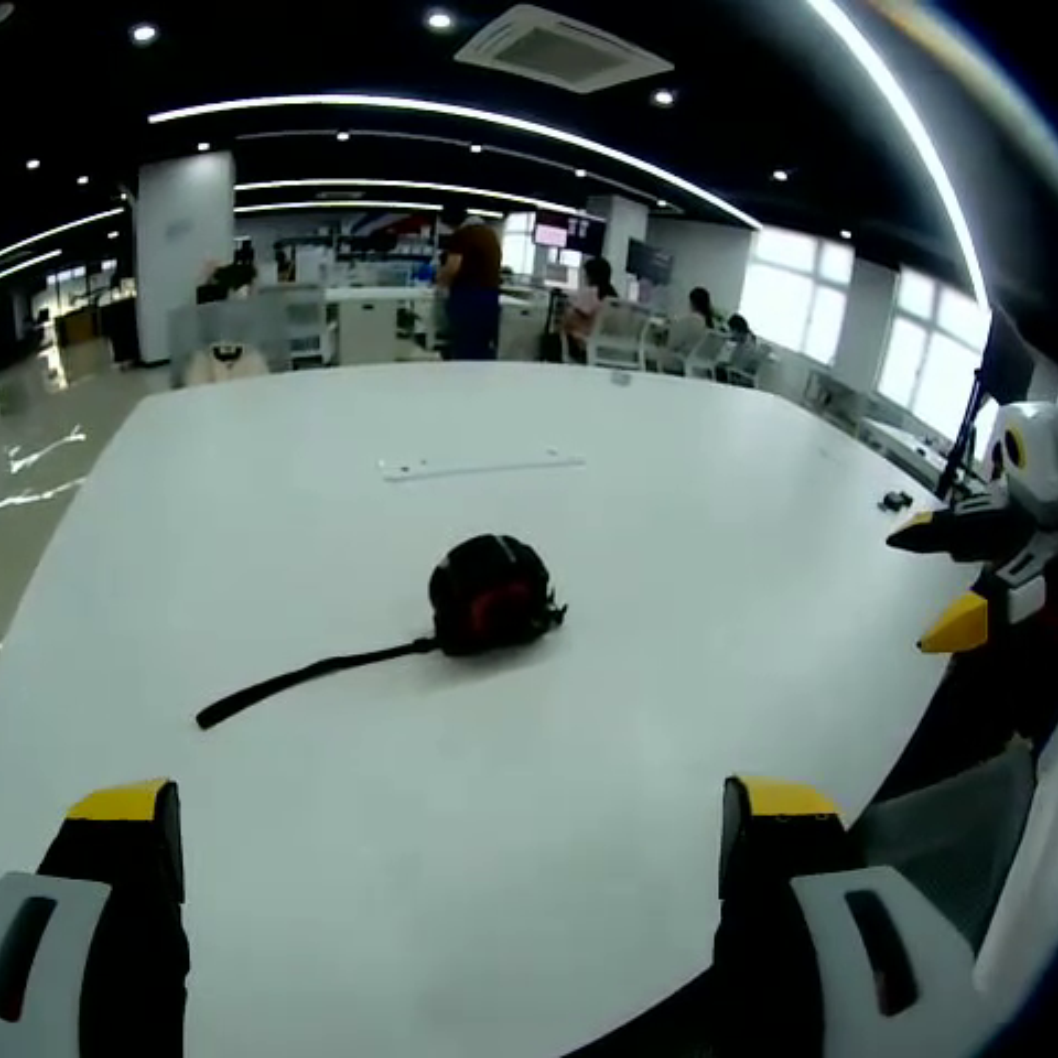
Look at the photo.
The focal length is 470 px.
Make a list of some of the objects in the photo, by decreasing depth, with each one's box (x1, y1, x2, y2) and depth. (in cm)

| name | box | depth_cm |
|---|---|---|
| white office chair | [714, 337, 765, 388] | 341.4 |
| white office chair | [681, 331, 730, 381] | 338.3 |
| computer monitor | [626, 238, 672, 287] | 336.3 |
| white office chair | [646, 315, 710, 375] | 317.7 |
| computer monitor | [533, 209, 606, 256] | 306.1 |
| white office chair | [586, 300, 652, 370] | 286.0 |
| black tape measure | [196, 533, 566, 730] | 31.5 |

